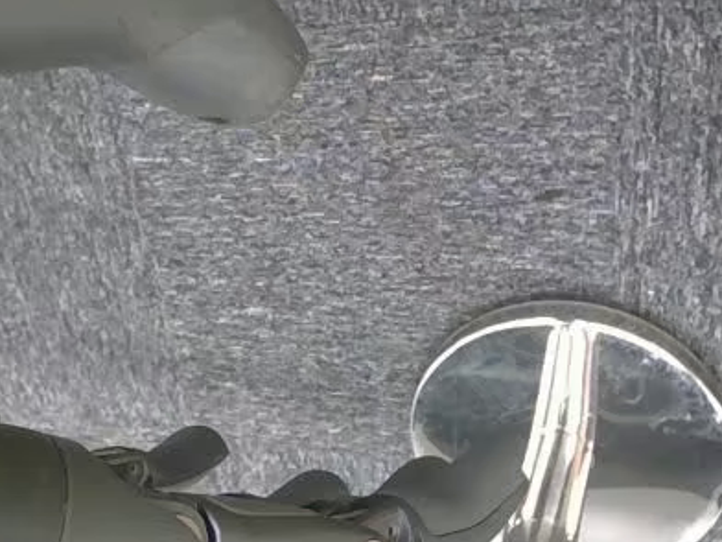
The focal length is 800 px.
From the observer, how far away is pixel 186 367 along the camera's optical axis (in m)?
0.953

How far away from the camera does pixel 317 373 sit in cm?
89.4

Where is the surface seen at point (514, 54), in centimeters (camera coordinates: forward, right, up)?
(67.5, 12.7, 18.0)

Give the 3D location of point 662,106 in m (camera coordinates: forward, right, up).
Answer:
(0.659, 0.241, 0.133)

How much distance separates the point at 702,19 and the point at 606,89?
0.084 metres

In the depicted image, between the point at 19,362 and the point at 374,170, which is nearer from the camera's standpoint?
the point at 374,170

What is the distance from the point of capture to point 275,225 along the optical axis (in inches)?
32.39

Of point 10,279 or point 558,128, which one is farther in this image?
point 10,279

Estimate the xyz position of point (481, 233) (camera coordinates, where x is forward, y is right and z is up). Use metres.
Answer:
(0.756, 0.111, 0.035)

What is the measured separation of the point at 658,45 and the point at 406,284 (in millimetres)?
316

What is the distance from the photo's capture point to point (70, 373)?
1022 mm

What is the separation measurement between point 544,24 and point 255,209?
1.097 feet

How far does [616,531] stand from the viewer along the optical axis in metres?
0.814

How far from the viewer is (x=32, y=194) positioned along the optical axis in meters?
0.905

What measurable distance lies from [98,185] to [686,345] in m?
0.624

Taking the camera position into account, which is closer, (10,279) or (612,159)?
(612,159)

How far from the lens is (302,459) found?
3.166 feet

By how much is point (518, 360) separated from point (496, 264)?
0.095 meters

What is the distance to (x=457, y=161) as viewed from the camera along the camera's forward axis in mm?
731

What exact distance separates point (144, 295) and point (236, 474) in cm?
27.0

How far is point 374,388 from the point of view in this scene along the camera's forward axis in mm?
878
